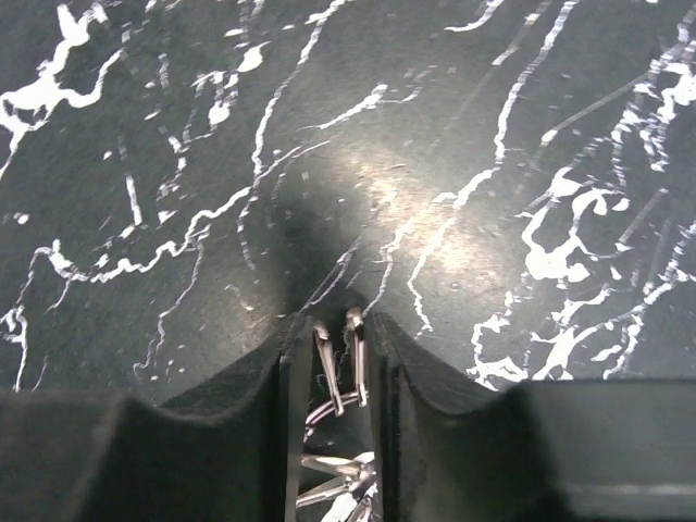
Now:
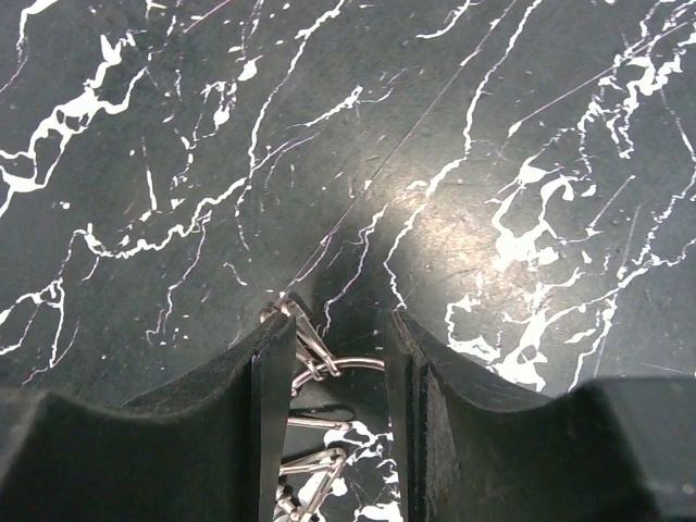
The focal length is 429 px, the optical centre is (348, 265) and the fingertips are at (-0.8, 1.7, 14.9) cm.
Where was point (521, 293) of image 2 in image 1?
[549, 311]
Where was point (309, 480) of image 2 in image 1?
[333, 505]
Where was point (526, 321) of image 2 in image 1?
[554, 340]
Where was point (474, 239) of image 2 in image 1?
[504, 256]
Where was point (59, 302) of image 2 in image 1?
[20, 335]
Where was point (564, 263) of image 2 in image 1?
[594, 280]
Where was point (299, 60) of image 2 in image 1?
[313, 49]
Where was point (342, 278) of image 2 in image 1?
[361, 300]
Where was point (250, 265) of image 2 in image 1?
[257, 288]
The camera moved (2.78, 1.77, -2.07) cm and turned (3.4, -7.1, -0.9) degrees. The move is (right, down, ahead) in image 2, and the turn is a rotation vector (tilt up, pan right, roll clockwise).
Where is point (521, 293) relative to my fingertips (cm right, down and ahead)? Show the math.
Same point in image 1: (549, 311)
Lens distortion: small
With the camera's turn undone = (549, 311) rotated by (-3.4, 7.1, 0.9) degrees = (619, 345)
Shift in x = 619 - 521 = 98 px
Pixels from centre = 619 - 348 = 271 px
Depth = (focal length · move right - pixels from centre · move ahead) / shift = (429 · 2.78 - 271 · (-2.07)) / 98 = (1192.62 - (-560.97)) / 98 = 1753.59 / 98 = 17.9 cm
Right of the camera = (x - centre x) · depth / focal length = (521 - 348) · 17.9 / 429 = 7.2 cm
Down from the camera = (y - centre y) · depth / focal length = (293 - 265) · 17.9 / 429 = 1.2 cm
Offset = (right, down, depth) - fingertips = (7.2, 1.2, 17.9) - (-0.8, 1.7, 14.9) = (8.0, -0.5, 3.0) cm
Would closing now pinch that exact spot? no
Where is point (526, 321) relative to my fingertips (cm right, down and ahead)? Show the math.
Same point in image 1: (554, 340)
Lens distortion: small
With the camera's turn undone = (554, 340) rotated by (-3.4, 7.1, 0.9) degrees = (626, 377)
Shift in x = 626 - 526 = 100 px
Pixels from centre = 626 - 348 = 278 px
Depth = (focal length · move right - pixels from centre · move ahead) / shift = (429 · 2.78 - 278 · (-2.07)) / 100 = (1192.62 - (-575.46)) / 100 = 1768.08 / 100 = 17.7 cm
Right of the camera = (x - centre x) · depth / focal length = (526 - 348) · 17.7 / 429 = 7.3 cm
Down from the camera = (y - centre y) · depth / focal length = (321 - 265) · 17.7 / 429 = 2.3 cm
Offset = (right, down, depth) - fingertips = (7.3, 2.3, 17.7) - (-0.8, 1.7, 14.9) = (8.1, 0.6, 2.8) cm
Would closing now pinch that exact spot? no
